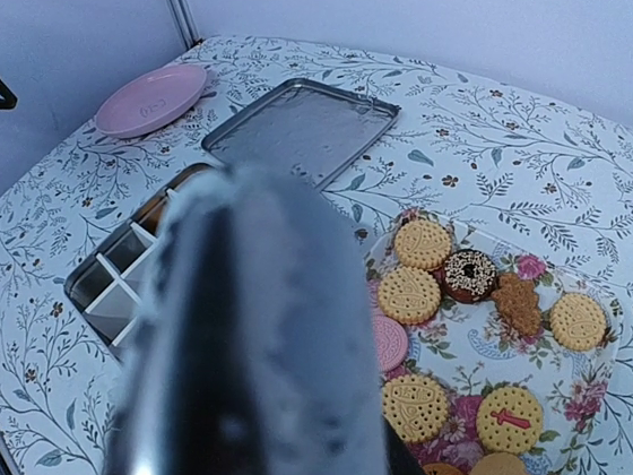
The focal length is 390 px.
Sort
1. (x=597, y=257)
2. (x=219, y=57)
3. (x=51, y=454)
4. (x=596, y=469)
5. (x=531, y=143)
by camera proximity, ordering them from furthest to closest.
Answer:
1. (x=219, y=57)
2. (x=531, y=143)
3. (x=597, y=257)
4. (x=51, y=454)
5. (x=596, y=469)

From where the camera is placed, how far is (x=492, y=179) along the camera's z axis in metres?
0.357

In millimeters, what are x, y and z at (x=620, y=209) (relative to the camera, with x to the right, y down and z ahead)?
(308, -27, 307)

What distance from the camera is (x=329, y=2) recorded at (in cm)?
54.7

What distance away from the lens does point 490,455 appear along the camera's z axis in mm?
194

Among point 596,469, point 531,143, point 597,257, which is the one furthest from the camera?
point 531,143

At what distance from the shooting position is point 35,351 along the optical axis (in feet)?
1.002

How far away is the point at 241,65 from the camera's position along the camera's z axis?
0.608m

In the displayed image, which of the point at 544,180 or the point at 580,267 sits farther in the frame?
the point at 544,180

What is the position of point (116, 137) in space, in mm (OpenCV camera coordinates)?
(-295, -149, 506)

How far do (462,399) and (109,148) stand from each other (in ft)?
1.820

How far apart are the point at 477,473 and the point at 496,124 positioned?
1.216 ft

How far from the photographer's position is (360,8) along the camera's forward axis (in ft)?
1.729

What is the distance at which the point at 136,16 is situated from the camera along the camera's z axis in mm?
643

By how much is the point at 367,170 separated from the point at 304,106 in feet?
0.498

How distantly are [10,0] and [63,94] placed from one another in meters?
0.216

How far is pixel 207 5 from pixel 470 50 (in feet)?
1.782

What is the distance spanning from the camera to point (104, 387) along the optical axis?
0.904 feet

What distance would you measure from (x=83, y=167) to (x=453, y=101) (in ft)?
1.738

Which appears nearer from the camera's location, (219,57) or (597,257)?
(597,257)

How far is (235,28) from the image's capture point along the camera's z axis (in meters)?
0.701

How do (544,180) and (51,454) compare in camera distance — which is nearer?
(51,454)

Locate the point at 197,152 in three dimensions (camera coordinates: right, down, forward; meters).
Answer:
(-0.149, -0.107, 0.461)
